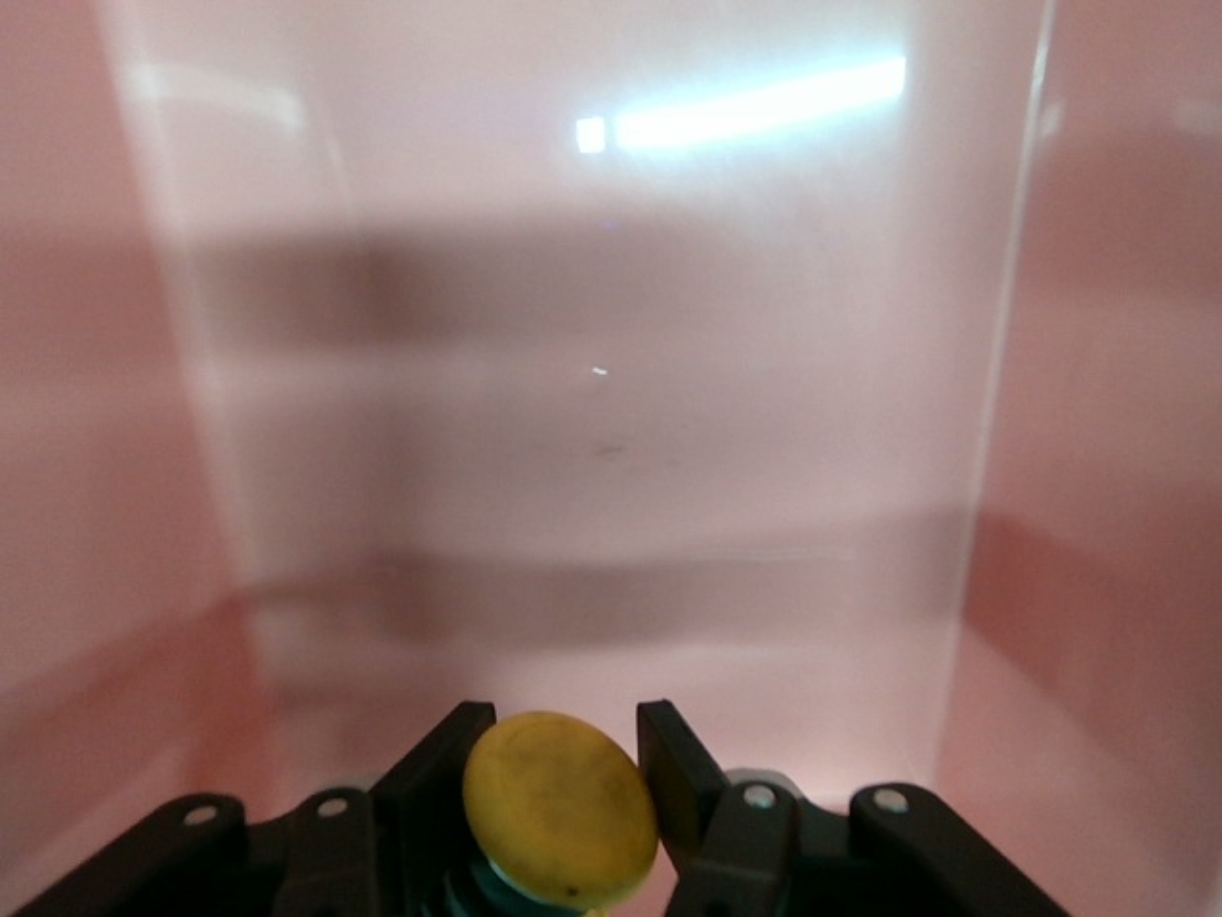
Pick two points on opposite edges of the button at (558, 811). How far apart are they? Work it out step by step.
Real size ≈ 3.1 cm
Endpoints: (483, 855), (636, 768)
Apparent size = √((636 - 483)² + (855 - 768)²) = 176 px
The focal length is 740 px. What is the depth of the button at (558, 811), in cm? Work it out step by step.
Depth = focal length · real size / apparent size = 740 · 3.1 / 176 = 13.0 cm
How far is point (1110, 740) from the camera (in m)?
0.16
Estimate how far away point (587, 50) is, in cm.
17.4
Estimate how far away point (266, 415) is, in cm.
20.7
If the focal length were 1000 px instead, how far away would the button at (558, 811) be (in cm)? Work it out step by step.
Depth = focal length · real size / apparent size = 1000 · 3.1 / 176 = 17.6 cm
